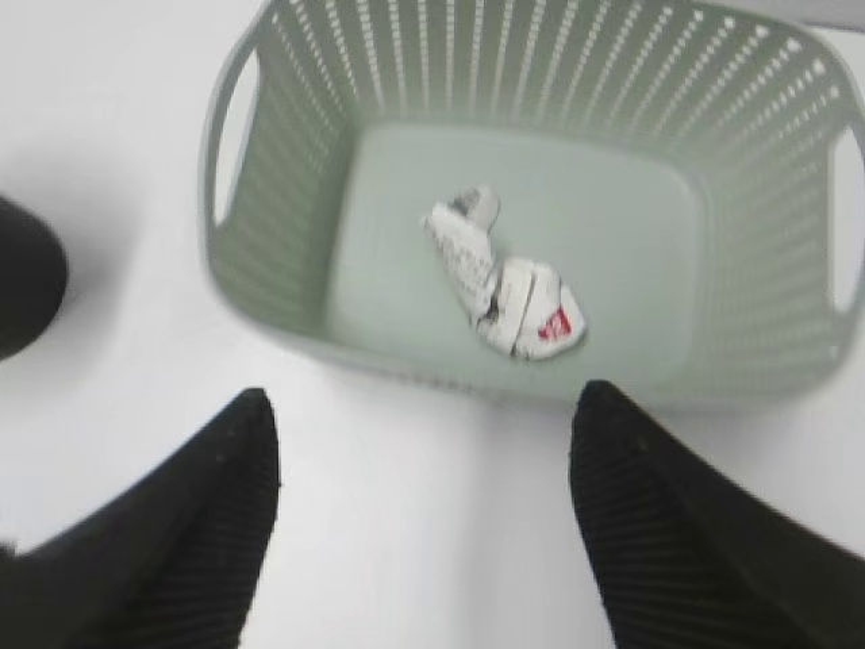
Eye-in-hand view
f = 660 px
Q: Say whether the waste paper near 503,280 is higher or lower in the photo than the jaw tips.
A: Higher
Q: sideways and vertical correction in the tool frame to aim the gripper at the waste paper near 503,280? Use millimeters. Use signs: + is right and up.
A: (33, -31)
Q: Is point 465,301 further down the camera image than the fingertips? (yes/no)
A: No
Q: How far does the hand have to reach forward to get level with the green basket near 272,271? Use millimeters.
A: 127
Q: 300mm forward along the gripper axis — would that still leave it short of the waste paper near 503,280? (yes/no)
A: No
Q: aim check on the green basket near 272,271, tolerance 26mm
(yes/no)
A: No
